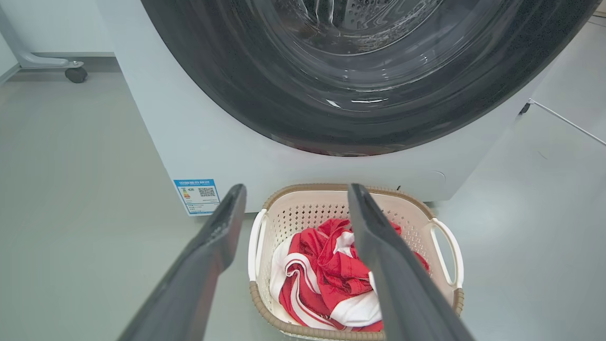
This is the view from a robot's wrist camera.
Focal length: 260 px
nearest pick (the spot at pixel (438, 165), the spot at pixel (101, 113)): The spot at pixel (438, 165).
estimated 3D distance, the spot at pixel (438, 165) to the spot at pixel (101, 113): 96 cm.
depth at the spot at pixel (242, 337): 42 cm.
